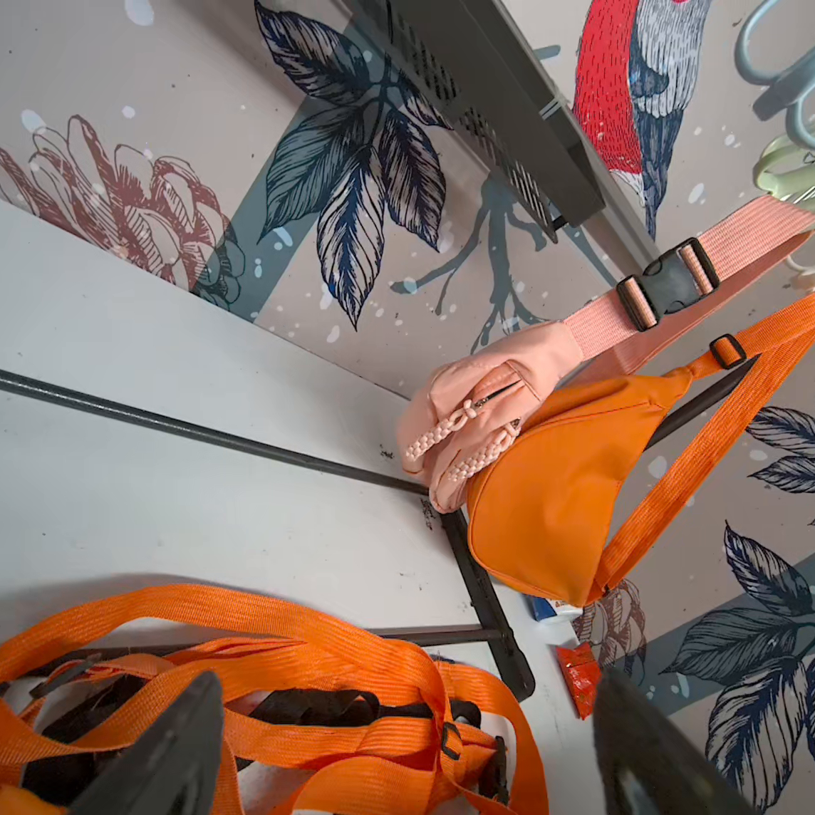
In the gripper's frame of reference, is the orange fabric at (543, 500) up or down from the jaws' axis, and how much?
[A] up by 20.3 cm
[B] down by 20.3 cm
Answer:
B
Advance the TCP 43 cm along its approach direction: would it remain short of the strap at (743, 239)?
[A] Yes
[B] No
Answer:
B
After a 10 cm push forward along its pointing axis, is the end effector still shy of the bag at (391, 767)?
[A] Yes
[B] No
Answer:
A
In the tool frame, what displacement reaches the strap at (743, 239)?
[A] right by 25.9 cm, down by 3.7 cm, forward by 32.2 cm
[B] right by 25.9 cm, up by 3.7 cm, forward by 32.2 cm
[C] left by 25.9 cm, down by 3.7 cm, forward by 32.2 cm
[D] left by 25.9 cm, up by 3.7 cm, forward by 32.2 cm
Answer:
B
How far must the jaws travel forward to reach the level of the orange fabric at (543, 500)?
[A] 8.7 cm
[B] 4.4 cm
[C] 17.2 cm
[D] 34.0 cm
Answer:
D
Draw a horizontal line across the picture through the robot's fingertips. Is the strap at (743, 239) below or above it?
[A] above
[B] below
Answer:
A
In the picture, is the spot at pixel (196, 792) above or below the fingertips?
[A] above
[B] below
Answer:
B
